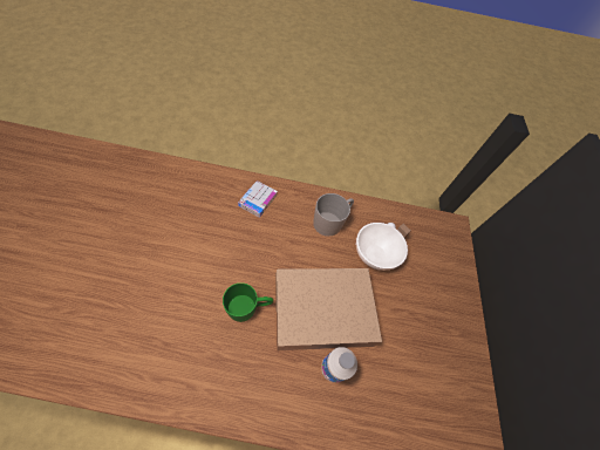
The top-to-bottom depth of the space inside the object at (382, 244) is 0.057 metres.
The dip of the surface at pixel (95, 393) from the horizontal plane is 0 degrees.
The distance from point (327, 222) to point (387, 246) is 0.207 metres.
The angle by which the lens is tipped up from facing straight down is 32 degrees.
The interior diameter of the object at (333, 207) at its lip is 0.093 metres.
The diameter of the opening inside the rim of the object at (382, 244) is 0.136 metres.
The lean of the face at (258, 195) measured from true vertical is 90 degrees.
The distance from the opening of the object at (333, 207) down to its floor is 0.089 metres.
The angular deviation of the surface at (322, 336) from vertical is 90 degrees.
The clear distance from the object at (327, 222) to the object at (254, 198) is 0.139 metres.
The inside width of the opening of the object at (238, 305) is 0.076 metres.
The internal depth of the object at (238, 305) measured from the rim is 0.071 metres.
